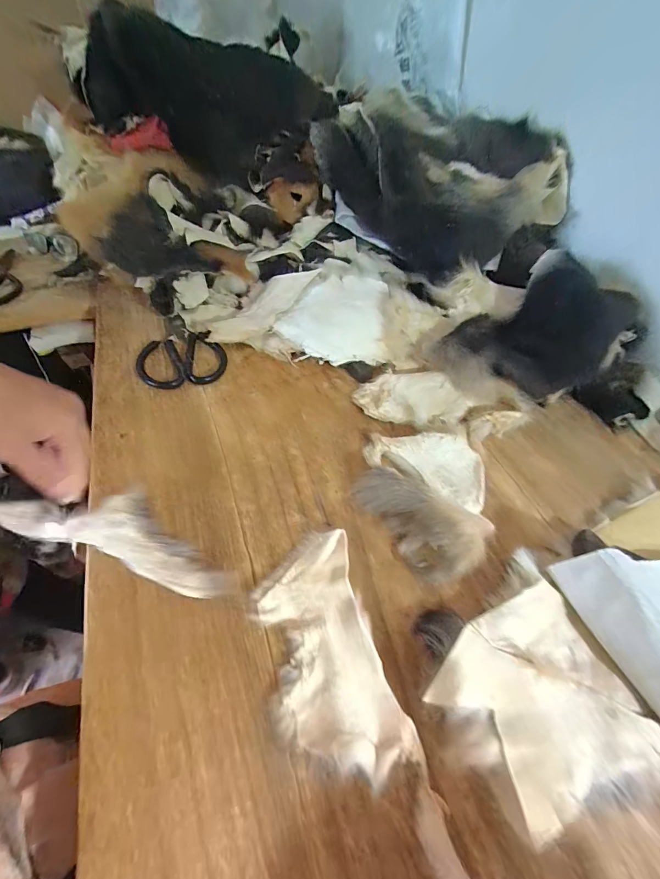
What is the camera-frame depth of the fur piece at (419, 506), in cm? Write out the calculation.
Edge pixels: (364, 453), (486, 554)
True size parallel to the image plane ≈ 15.7 cm
Apparent size = sqrt((486 - 364)^2 + (554 - 453)^2) = 158 px
Focal length ≈ 350 px
Distance = focal length * true size / apparent size = 350 * 15.7 / 158 = 34.8 cm
